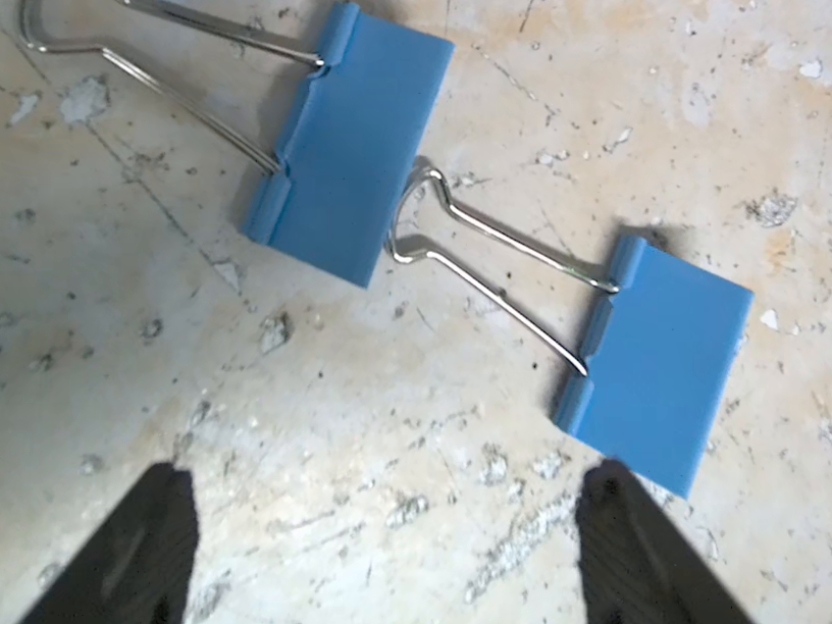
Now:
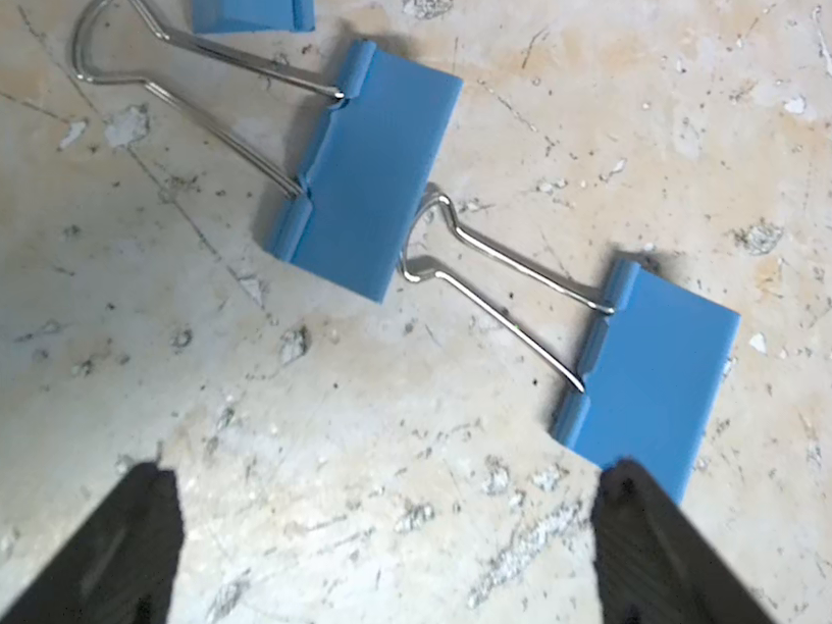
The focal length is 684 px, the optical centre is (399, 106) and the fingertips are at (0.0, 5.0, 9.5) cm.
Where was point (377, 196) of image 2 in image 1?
[362, 172]
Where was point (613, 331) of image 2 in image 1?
[617, 311]
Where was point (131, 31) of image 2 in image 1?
out of view
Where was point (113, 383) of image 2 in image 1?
[76, 379]
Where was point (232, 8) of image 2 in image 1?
out of view
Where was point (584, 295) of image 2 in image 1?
[587, 273]
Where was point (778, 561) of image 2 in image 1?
[788, 542]
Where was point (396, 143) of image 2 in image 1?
[382, 114]
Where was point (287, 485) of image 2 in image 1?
[269, 482]
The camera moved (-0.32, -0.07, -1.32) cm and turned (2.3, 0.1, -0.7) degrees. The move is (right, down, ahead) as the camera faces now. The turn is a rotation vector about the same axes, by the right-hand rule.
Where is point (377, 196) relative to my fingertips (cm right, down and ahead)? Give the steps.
Match in image 1: (362, 172)
Lens distortion: small
Without the rotation = (362, 172) rotated by (-2.3, -0.1, 0.7) degrees = (360, 199)
Parallax in x = 360 − 377 = -17 px
Pixels from centre = 360 − 399 = -39 px
Depth = (focal length × move right − pixels from centre × move ahead) / parallax = (684 × (-0.32) − (-39) × (-1.32)) / (-17) = (-218.88 − 51.48) / (-17) = -270.36 / (-17) = 15.9 cm
Right of the camera = (x − centre x) × depth / focal length = (377 − 399) × 15.9 / 684 = -0.5 cm
Down from the camera = (y − centre y) × depth / focal length = (196 − 106) × 15.9 / 684 = 2.1 cm
Offset = (right, down, depth) − fingertips = (-0.5, 2.1, 15.9) − (0.0, 5.0, 9.5) = (-0.5, -2.9, 6.4) cm
Between the fingers? no
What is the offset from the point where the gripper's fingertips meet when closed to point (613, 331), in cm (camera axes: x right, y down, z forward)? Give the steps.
Match in image 1: (617, 311)
Lens distortion: small, but non-square pixels can throw off triangulation
Depth ≈ 18.5 cm
Right of the camera ≈ 5.8 cm
Down from the camera ≈ 5.7 cm
Offset = (right, down, depth) − fingertips = (5.8, 5.7, 18.5) − (0.0, 5.0, 9.5) = (5.8, 0.7, 9.0) cm
Between the fingers? no
